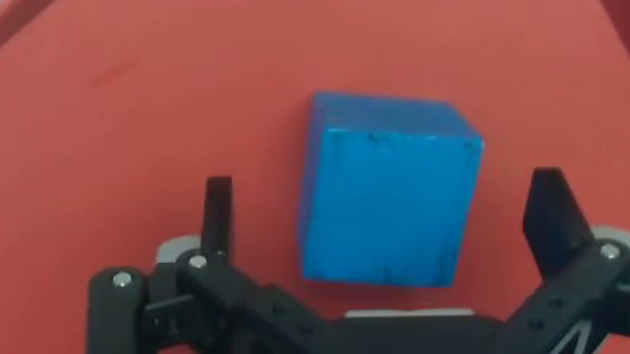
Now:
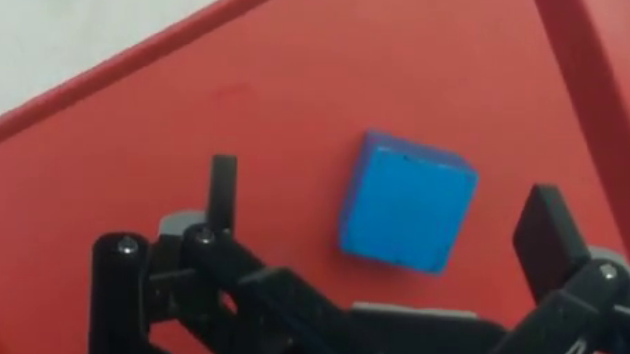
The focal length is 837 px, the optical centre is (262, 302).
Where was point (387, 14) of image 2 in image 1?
out of view
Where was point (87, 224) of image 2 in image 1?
out of view
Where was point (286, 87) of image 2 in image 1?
[190, 54]
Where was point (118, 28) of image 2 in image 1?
out of view
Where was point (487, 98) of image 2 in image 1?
[476, 13]
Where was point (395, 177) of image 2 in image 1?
[361, 167]
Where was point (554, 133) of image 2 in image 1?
[580, 43]
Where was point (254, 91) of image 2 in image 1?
[147, 68]
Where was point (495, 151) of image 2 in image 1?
[500, 85]
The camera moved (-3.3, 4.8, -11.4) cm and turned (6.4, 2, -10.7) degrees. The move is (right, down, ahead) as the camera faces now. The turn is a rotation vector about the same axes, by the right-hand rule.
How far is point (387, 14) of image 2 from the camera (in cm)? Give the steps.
Same point in image 1: out of view, so can't triangulate
Depth by eye ≈ 39.6 cm
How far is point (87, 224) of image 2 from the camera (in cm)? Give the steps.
Same point in image 1: out of view, so can't triangulate
Depth by eye ≈ 43.5 cm
